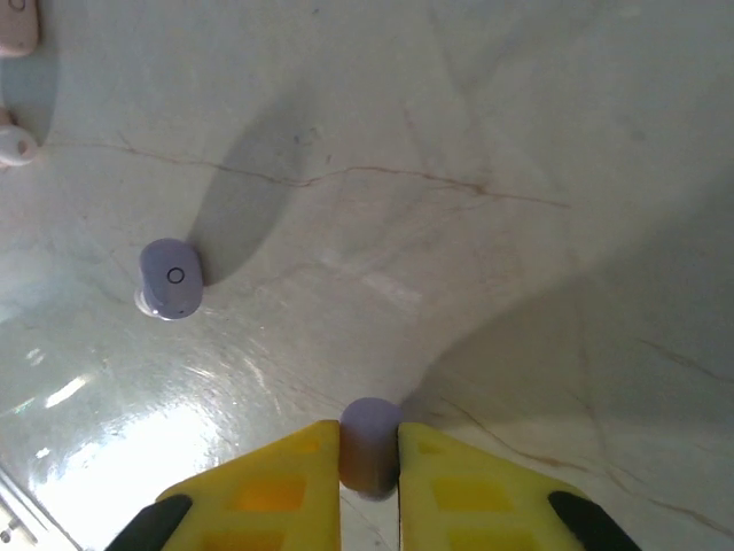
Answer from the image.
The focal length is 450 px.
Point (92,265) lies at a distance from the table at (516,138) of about 14 centimetres.
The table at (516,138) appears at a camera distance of 7 centimetres.
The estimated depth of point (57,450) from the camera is 23 centimetres.
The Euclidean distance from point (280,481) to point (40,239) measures 15 centimetres.
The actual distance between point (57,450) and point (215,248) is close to 19 centimetres.
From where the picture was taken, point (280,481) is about 7 centimetres away.
